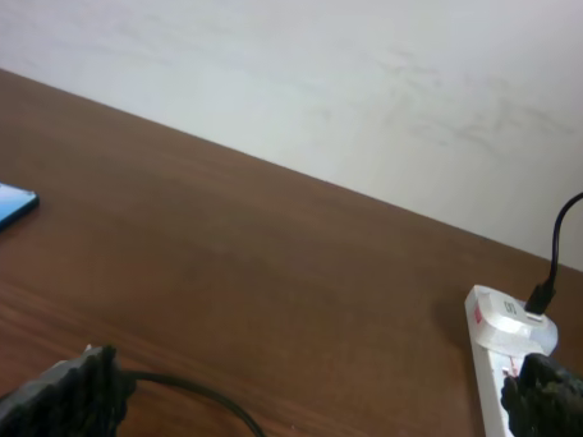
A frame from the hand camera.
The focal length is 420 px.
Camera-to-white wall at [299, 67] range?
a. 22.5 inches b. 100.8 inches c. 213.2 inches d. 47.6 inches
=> a.
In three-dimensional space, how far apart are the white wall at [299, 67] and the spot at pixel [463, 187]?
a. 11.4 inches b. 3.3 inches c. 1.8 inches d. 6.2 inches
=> a.
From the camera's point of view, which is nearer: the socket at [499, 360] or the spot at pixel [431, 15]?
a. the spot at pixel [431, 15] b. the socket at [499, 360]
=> b.
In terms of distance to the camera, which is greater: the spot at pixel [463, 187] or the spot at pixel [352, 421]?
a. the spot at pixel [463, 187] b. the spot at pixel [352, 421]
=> a.
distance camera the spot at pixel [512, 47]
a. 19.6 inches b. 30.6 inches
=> a.
